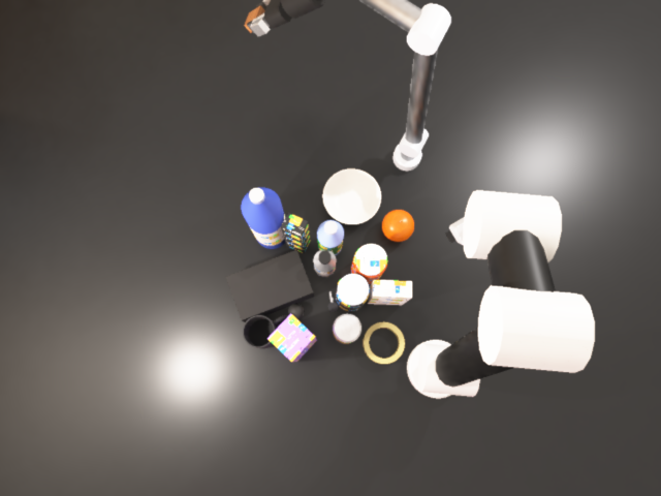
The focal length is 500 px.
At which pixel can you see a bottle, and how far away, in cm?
[264,216], 107.0 cm

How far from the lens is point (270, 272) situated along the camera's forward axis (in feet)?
4.000

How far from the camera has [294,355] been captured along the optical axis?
1.052 m

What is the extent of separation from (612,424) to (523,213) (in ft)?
2.664

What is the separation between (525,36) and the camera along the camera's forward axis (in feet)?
4.795

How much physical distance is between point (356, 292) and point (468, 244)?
1.354 ft

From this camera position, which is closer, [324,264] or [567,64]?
[324,264]

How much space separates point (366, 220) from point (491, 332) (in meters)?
0.655

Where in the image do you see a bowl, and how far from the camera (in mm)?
[351, 196], 1345 mm

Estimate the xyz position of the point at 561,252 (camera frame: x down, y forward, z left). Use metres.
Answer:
(0.012, 1.322, -0.609)

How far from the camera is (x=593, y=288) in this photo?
130.2 centimetres

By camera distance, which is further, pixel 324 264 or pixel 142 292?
pixel 142 292

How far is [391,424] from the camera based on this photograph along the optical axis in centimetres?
122.4

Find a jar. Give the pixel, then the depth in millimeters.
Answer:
[370,262], 1158 millimeters

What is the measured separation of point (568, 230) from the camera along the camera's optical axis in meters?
1.335

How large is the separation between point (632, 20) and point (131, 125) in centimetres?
148.1

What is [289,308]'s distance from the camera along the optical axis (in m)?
1.252

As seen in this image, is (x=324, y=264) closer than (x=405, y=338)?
Yes

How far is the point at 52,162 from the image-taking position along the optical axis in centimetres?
136.2

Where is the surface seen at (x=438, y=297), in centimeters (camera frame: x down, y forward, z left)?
(12.7, 129.3, -27.8)
